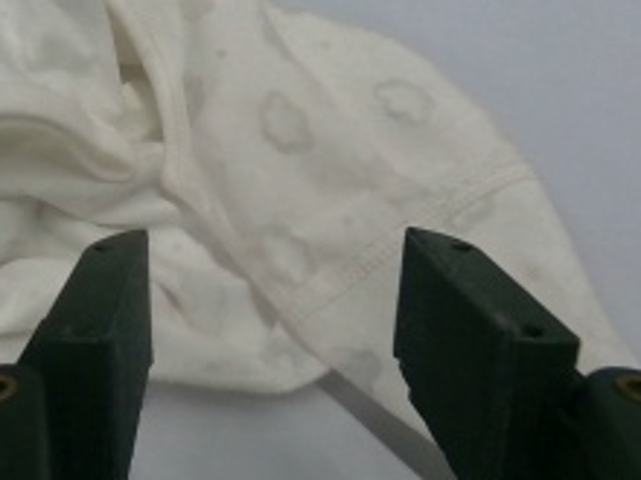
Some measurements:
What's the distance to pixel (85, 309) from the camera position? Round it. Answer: I'd say 3 in.
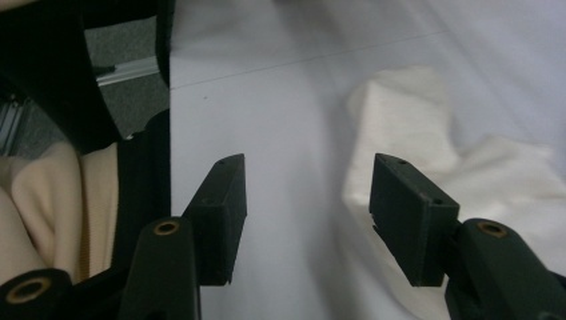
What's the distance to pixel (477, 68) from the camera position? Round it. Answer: I'd say 7 in.
